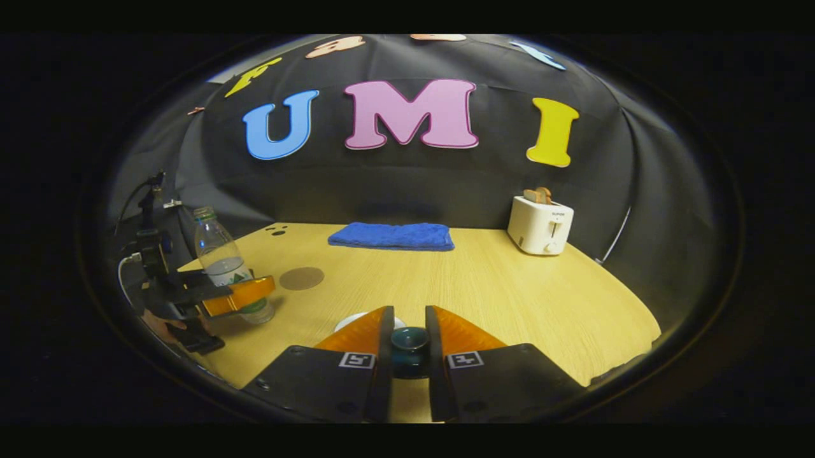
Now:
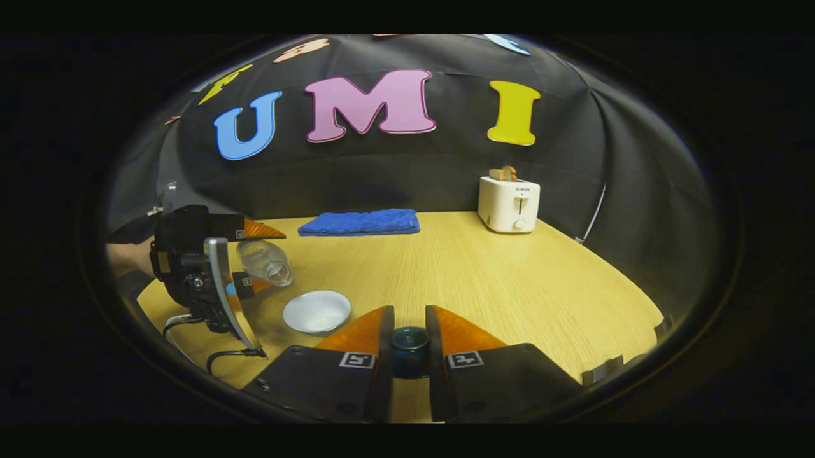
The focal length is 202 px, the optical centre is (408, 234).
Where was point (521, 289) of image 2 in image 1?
[553, 312]
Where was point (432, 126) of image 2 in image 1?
[474, 142]
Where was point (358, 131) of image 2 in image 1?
[399, 141]
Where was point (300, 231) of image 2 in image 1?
[331, 241]
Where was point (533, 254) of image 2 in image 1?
[563, 278]
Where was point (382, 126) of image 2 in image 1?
[424, 138]
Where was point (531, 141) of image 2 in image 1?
[566, 163]
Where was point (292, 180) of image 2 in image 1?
[324, 184]
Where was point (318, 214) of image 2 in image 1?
[347, 222]
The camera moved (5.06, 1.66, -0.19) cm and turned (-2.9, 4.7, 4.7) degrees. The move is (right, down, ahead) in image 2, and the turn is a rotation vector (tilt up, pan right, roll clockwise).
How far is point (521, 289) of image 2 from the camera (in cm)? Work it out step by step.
Same point in image 1: (553, 312)
Lens distortion: too large to triangulate
Depth by eye ≈ 28.2 cm
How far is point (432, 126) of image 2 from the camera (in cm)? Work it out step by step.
Same point in image 1: (474, 142)
Lens distortion: too large to triangulate
Depth by eye ≈ 54.2 cm
